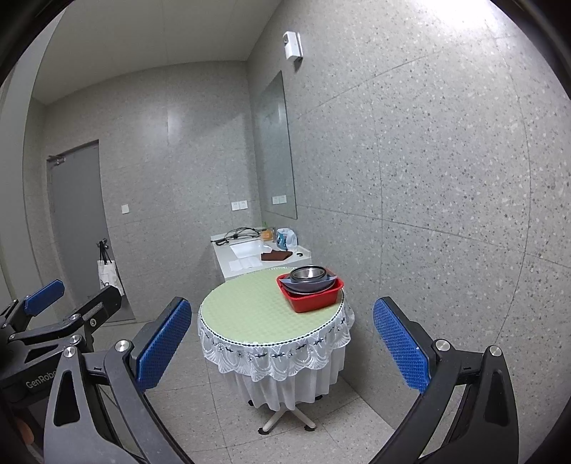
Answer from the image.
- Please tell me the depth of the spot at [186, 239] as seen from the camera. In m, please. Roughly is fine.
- ~2.19m
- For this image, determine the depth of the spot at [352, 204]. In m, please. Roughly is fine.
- ~0.98m
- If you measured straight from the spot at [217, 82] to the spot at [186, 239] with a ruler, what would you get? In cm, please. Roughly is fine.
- ~181cm
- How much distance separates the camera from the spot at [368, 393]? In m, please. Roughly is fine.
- ~1.02m
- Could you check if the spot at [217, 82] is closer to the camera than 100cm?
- No
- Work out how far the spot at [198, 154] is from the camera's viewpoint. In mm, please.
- ~2077mm
